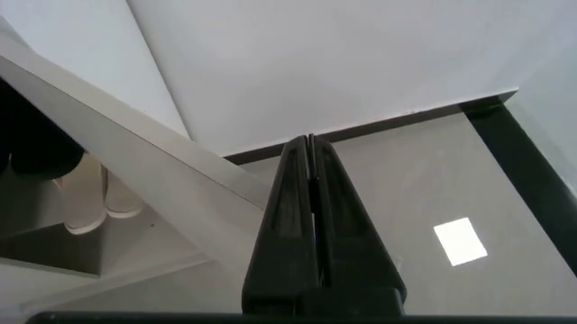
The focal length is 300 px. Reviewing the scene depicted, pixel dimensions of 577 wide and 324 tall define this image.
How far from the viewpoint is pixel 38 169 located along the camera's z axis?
14.22 inches

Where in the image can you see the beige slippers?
[90, 193]

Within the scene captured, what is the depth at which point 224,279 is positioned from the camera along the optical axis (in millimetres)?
778
